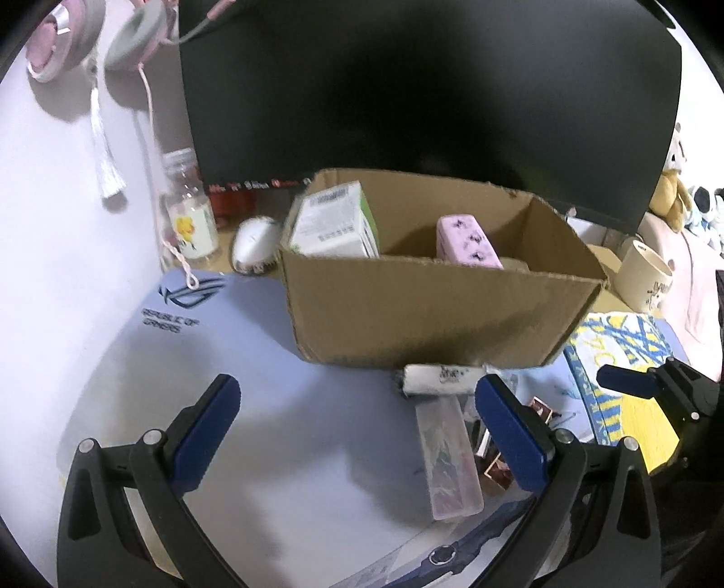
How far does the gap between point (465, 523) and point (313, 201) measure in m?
0.24

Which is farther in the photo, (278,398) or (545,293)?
(278,398)

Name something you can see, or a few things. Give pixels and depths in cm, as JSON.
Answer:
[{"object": "green-and-white carton", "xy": [335, 222], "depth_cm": 16.2}, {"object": "lilac patterned pouch", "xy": [469, 244], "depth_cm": 21.9}, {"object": "black monitor", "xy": [430, 91], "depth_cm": 19.3}]

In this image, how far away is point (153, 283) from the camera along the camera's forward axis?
1.055 feet

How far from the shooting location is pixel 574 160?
0.703 ft

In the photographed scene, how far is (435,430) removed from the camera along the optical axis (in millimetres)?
126

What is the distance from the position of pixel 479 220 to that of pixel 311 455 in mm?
271

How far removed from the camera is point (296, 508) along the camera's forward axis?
13.0 centimetres

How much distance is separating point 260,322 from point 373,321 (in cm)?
12.6

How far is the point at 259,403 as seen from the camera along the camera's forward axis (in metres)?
0.18

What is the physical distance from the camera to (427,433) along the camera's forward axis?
127mm

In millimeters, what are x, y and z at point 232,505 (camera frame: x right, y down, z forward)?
(-79, 132, 126)

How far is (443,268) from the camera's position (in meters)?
0.14

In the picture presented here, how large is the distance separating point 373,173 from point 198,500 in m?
0.31

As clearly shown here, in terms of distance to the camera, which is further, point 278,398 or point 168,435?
point 278,398

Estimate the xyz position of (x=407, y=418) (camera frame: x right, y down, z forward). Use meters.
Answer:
(0.035, 0.086, 0.181)

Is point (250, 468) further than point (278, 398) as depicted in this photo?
No

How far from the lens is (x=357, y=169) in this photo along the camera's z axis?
253 mm
